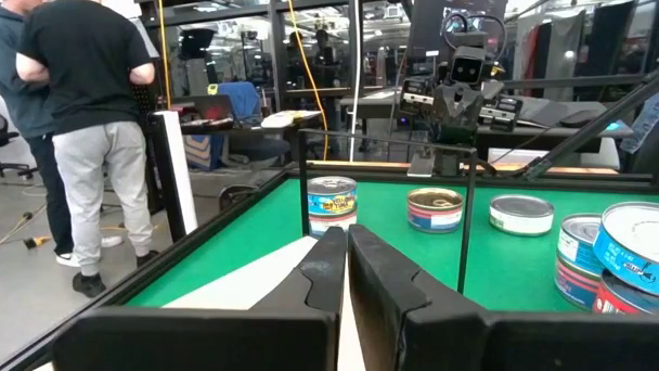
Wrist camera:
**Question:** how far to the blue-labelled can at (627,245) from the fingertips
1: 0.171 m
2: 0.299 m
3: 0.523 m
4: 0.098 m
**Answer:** 2

